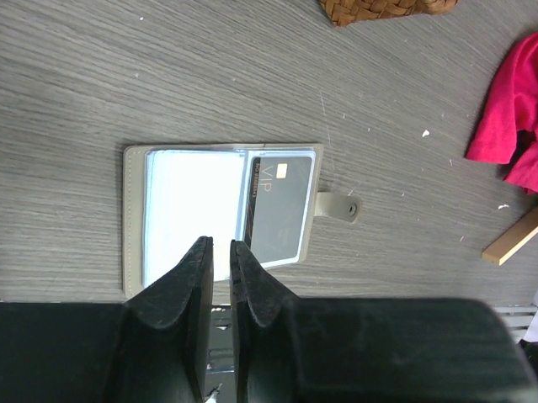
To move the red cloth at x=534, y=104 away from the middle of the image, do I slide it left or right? right
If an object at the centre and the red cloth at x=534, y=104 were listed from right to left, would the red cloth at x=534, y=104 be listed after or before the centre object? before
